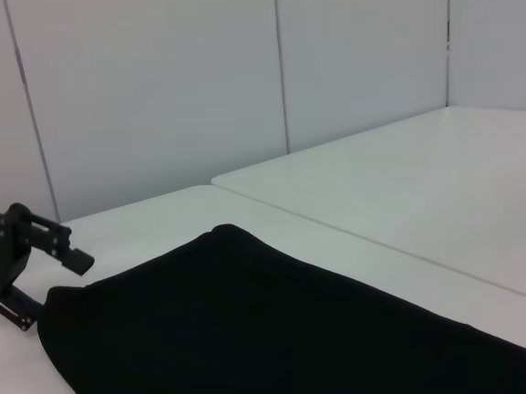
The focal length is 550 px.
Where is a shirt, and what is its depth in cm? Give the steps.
Position in the image: (288, 336)
Edges: (38, 321), (455, 321)
Size in pixels = 455 - 38 = 417 px
Real size ≈ 33.7 cm
Distance from the camera = focal length × real size / size in pixels = 550 × 33.7 / 417 = 44.4 cm
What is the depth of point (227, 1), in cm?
83.4
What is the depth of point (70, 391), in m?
0.39
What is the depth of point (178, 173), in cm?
86.3
